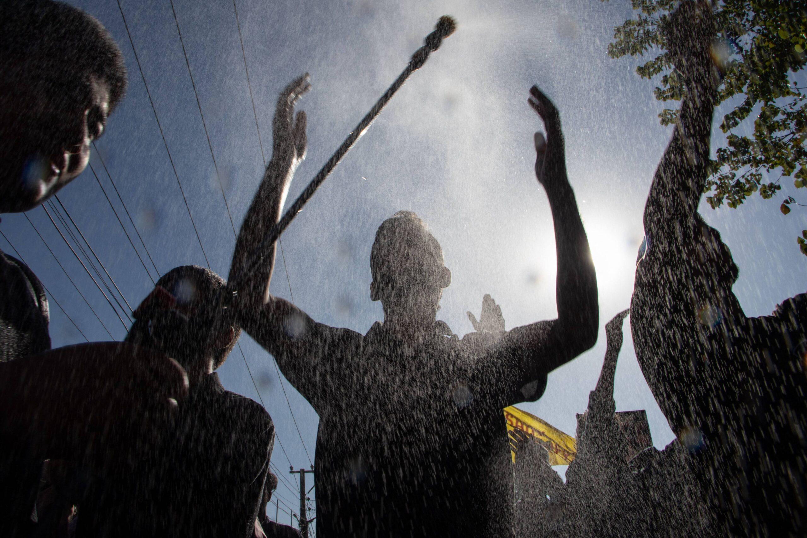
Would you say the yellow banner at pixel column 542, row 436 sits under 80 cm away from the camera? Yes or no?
no
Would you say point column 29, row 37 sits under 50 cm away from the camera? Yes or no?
yes
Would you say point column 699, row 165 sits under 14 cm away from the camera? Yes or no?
no
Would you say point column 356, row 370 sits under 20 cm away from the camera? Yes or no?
no
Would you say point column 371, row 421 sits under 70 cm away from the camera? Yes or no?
yes
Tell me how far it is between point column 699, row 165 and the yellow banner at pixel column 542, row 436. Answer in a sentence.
The vector from point column 699, row 165 to the yellow banner at pixel column 542, row 436 has a length of 74.2 in.
